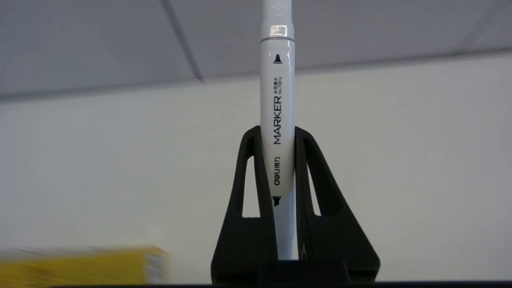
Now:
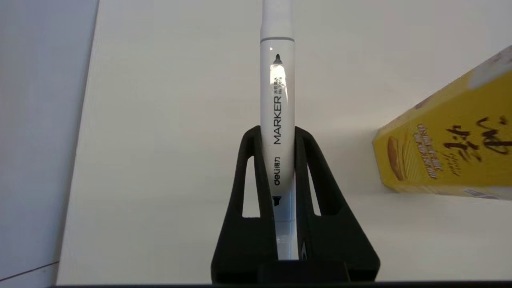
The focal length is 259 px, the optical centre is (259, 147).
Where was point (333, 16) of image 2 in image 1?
[109, 166]
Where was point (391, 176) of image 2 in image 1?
out of view
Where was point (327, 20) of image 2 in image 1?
[104, 169]
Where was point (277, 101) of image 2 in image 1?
moved
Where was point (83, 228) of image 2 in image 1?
out of view
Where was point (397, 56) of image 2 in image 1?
[146, 194]
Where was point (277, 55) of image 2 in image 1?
moved
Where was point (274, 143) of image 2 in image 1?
moved
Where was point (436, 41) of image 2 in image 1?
[173, 181]
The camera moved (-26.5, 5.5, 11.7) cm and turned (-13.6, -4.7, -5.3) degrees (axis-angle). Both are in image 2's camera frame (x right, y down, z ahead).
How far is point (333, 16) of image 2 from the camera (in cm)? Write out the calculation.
Match in image 1: (109, 166)
Lens distortion: small
Without the rotation = (109, 166) rotated by (13.6, 4.7, 5.3) degrees = (136, 92)
Shift in x = 136 - 333 = -197 px
Pixels from centre = 136 - 259 = -123 px
Depth = (focal length * move right - pixels from centre * move ahead) / shift = (259 * (-26.5) - (-123) * 11.7) / (-197) = (-6863.5 - (-1439.1)) / (-197) = -5424.4 / (-197) = 27.5 cm
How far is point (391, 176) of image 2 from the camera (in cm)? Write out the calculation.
Match in image 1: out of view, so can't triangulate
Depth by eye ≈ 20.7 cm
